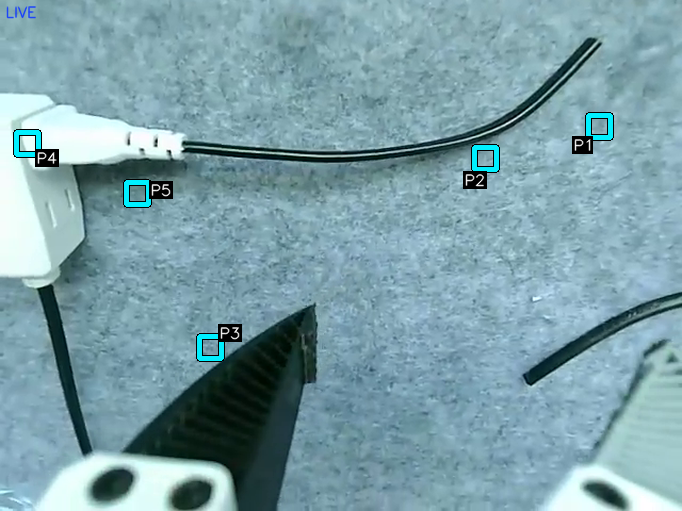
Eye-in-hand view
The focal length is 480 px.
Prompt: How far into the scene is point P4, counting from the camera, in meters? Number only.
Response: 0.135

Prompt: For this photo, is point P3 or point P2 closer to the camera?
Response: point P2

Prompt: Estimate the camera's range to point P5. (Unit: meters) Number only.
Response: 0.168

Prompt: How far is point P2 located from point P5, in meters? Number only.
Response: 0.120

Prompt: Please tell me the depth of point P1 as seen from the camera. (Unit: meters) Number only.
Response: 0.156

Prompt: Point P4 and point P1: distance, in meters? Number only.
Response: 0.173

